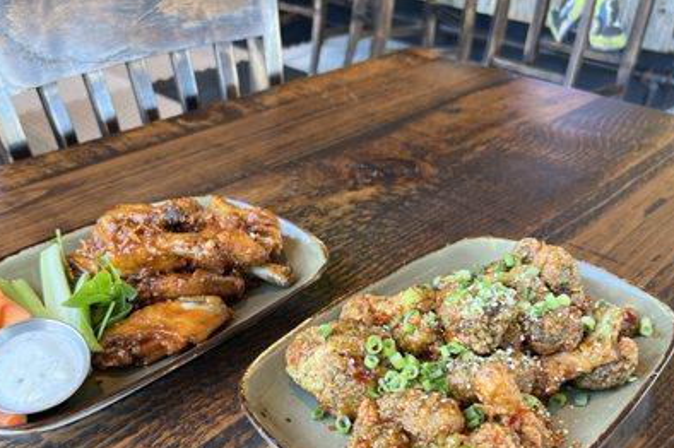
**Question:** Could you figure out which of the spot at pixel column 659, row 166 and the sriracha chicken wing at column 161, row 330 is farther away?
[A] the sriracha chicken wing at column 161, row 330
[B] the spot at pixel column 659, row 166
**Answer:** [B] the spot at pixel column 659, row 166

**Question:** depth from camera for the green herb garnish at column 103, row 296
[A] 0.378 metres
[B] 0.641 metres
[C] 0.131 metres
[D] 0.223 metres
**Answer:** [B] 0.641 metres

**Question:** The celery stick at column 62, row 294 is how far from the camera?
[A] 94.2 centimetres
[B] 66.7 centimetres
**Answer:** [B] 66.7 centimetres

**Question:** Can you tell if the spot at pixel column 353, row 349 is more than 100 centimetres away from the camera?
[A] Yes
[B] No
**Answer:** [B] No

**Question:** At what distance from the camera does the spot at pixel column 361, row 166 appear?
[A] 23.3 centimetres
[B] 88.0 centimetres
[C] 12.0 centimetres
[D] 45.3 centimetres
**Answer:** [B] 88.0 centimetres

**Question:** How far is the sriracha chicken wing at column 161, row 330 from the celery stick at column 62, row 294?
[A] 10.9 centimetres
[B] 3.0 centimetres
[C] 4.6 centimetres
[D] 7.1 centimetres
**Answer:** [D] 7.1 centimetres

